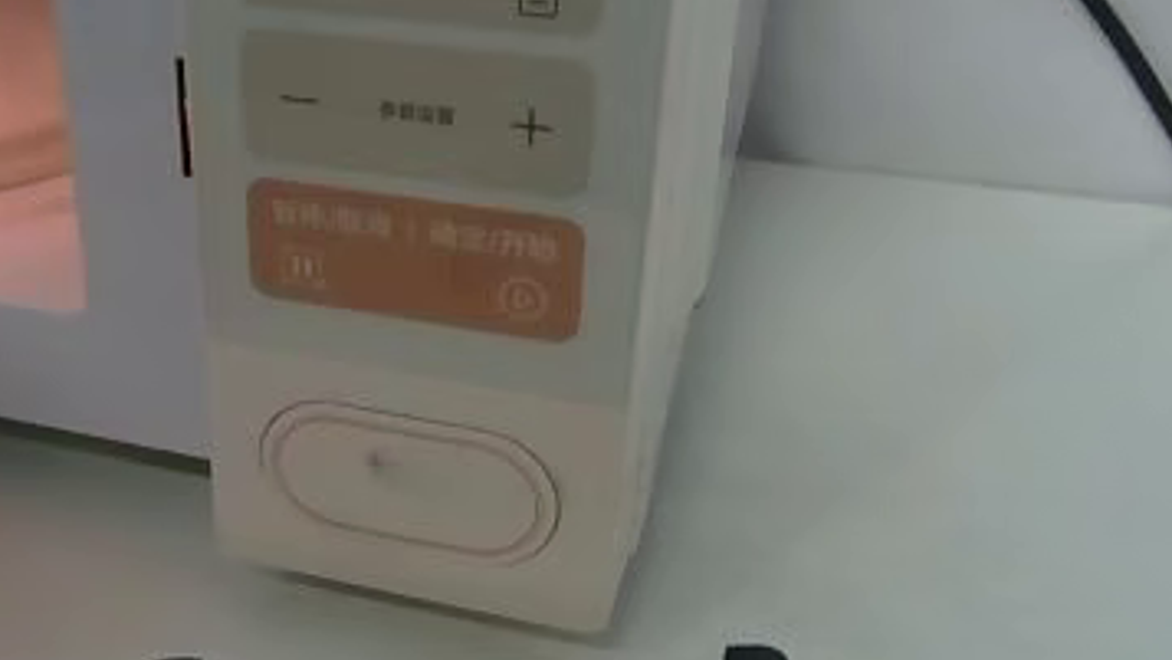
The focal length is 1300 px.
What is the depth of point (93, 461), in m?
0.322
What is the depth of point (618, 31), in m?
0.192
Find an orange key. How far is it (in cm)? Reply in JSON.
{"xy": [412, 257], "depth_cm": 21.9}
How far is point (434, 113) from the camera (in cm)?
20.6
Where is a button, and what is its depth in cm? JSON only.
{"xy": [405, 484], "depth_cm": 24.1}
